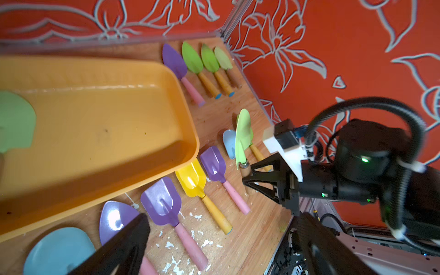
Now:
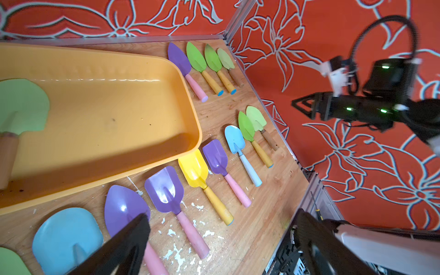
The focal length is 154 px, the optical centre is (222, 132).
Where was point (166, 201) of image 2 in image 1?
[164, 213]
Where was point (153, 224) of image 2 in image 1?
[150, 237]
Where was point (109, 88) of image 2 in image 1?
[100, 96]
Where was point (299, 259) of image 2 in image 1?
[297, 262]
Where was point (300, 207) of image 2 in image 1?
[298, 209]
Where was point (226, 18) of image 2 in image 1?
[224, 14]
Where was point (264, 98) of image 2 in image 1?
[263, 98]
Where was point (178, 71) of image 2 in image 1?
[173, 77]
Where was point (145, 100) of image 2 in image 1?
[139, 107]
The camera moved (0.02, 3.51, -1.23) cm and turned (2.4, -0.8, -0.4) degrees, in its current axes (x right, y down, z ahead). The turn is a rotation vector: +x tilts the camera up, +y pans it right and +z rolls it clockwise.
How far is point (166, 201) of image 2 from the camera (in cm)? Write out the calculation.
In image 1: (164, 213)
Lens distortion: small, but non-square pixels can throw off triangulation
Depth ≈ 34.4 cm
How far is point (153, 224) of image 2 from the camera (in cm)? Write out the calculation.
In image 1: (150, 237)
Lens distortion: small, but non-square pixels can throw off triangulation
Depth ≈ 32.7 cm
